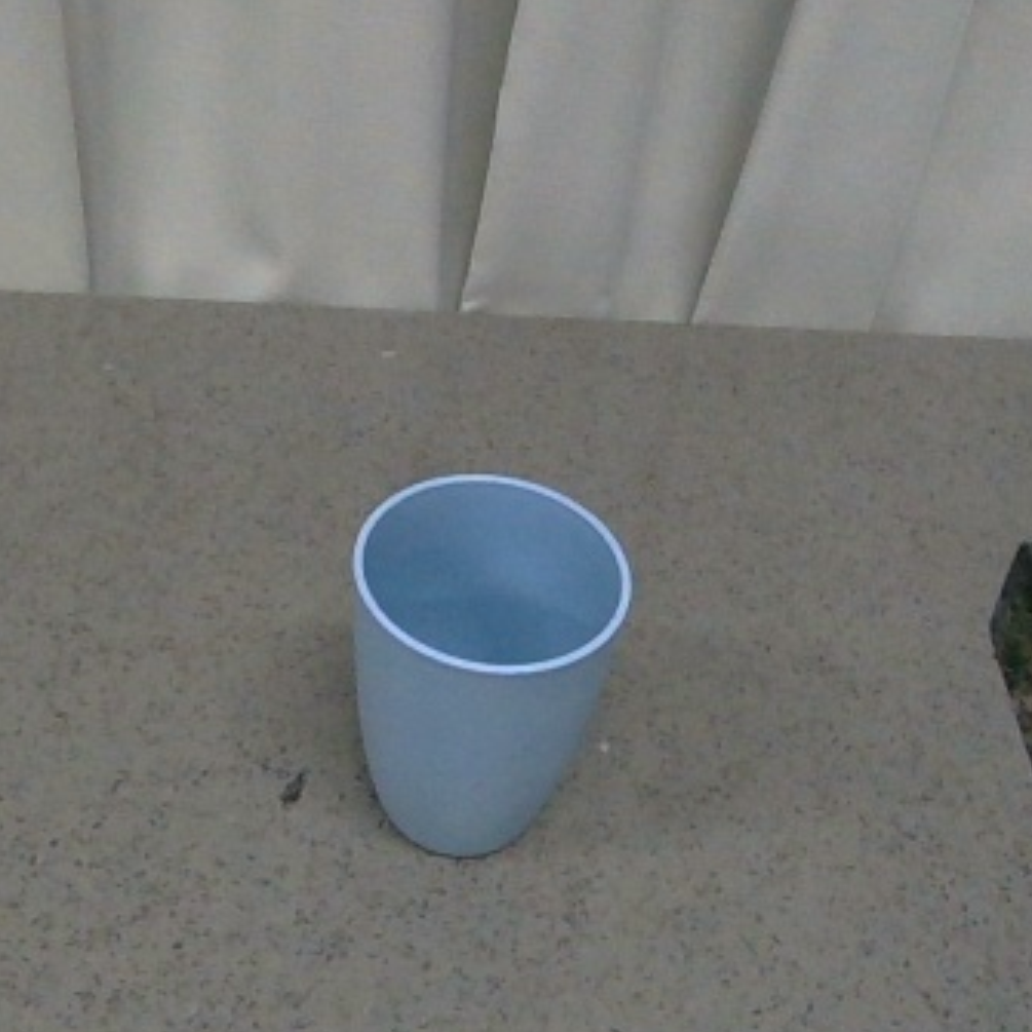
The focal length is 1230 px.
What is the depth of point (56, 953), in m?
0.36
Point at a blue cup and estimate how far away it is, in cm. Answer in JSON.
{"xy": [491, 580], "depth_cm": 39.9}
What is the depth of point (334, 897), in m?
0.38
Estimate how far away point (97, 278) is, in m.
0.67
